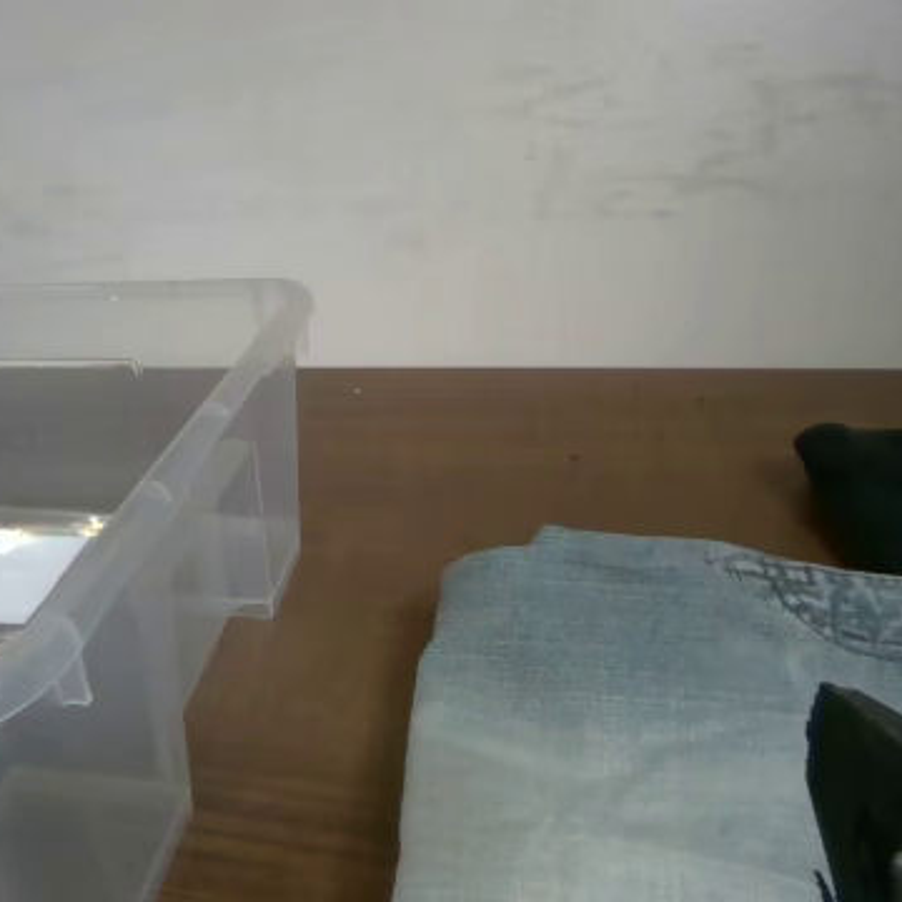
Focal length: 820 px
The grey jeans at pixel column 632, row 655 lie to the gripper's right.
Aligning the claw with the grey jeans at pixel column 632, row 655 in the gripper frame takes 92 mm right and 106 mm down.
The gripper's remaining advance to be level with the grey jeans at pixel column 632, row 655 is 148 mm.
